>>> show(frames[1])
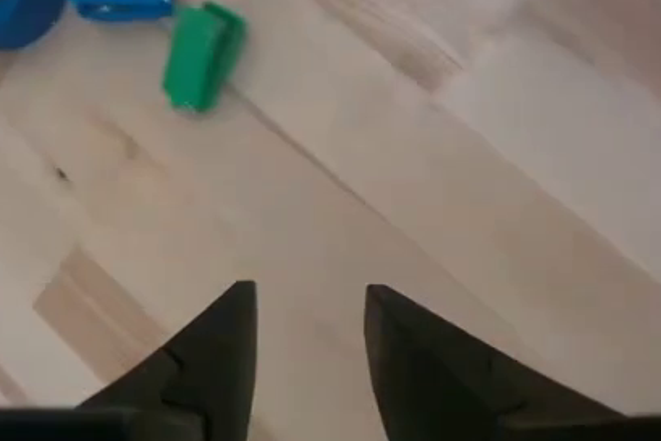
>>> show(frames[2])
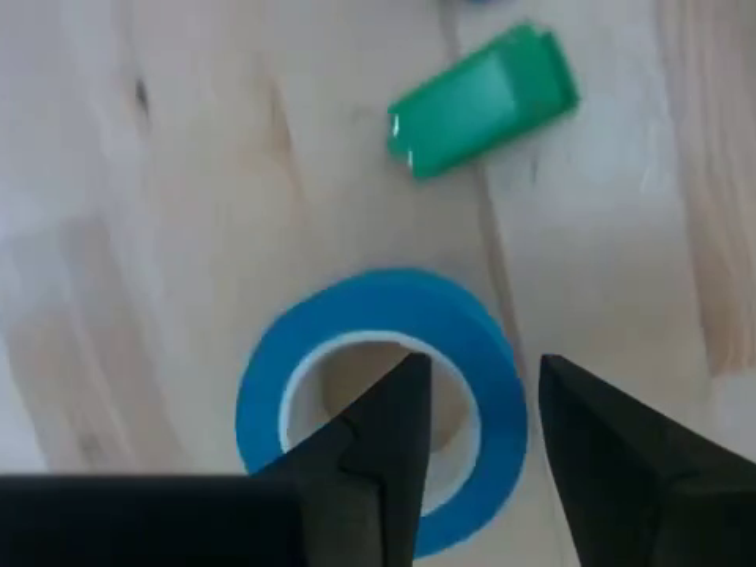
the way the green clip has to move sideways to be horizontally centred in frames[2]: left.
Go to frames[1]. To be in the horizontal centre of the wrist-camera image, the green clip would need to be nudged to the right.
